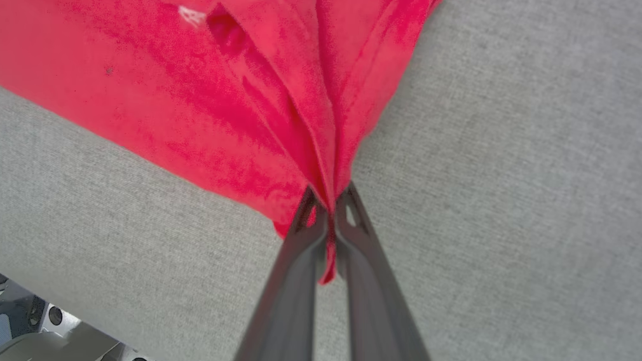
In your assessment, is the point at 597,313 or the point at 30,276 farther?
the point at 30,276

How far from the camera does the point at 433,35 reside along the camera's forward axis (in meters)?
0.13

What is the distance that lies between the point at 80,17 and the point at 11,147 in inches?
3.35

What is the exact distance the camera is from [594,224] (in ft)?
0.44

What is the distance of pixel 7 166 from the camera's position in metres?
0.17

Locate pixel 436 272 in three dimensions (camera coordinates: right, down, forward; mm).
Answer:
(54, 43, 145)

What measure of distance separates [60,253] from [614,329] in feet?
0.96

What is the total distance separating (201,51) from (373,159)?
0.09m

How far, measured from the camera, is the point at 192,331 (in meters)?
0.17

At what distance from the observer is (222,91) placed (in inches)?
5.52

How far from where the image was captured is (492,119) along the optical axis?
132 mm

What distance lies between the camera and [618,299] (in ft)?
0.45

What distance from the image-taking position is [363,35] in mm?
130

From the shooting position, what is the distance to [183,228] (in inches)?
6.26

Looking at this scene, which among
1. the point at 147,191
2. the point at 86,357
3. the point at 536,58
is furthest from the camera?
the point at 86,357

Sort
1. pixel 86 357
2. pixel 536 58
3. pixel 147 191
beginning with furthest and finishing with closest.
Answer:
pixel 86 357 → pixel 147 191 → pixel 536 58

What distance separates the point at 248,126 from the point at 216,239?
0.197 ft

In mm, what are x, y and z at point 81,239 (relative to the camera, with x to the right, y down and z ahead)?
(-134, 33, 173)

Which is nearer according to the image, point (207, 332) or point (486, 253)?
point (486, 253)

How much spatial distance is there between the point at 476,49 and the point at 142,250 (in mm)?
191

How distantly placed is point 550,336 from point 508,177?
0.264 ft

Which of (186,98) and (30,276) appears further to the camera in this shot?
(30,276)

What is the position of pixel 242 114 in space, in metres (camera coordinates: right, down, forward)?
(-0.036, -0.030, 0.141)
